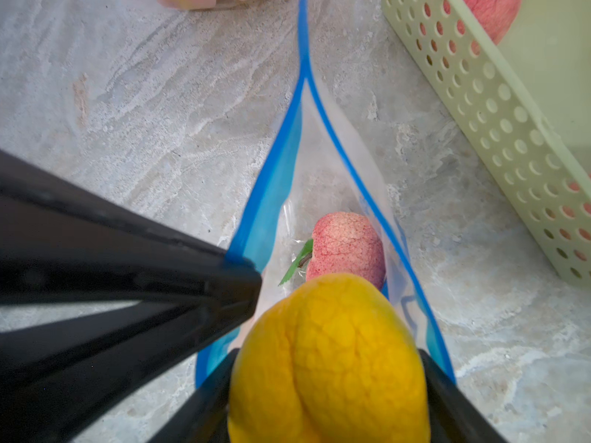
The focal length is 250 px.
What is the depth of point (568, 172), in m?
0.128
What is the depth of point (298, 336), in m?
0.070
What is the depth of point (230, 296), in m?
0.074
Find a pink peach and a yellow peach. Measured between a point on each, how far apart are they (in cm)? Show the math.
Pink peach: pixel (348, 245), depth ≈ 16.5 cm
Yellow peach: pixel (328, 356), depth ≈ 6.5 cm
Gap across the image ≈ 2.2 cm
Depth gap = 16.5 - 6.5 = 10.0 cm
Straight-line distance = √(gap across the image² + depth gap²) = √(2.2² + 10.0²) = 10.2 cm
